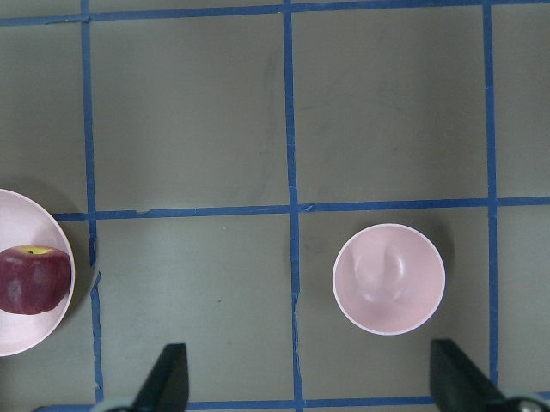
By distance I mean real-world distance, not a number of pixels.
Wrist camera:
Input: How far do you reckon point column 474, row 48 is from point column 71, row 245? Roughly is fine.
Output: Roughly 529 mm in a straight line.
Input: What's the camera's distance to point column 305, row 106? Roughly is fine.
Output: 468 mm.
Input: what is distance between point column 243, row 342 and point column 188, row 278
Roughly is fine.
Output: I get 101 mm.
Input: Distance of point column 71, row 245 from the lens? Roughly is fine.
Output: I'd estimate 478 mm.
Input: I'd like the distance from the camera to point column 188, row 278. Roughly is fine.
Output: It's 477 mm away.
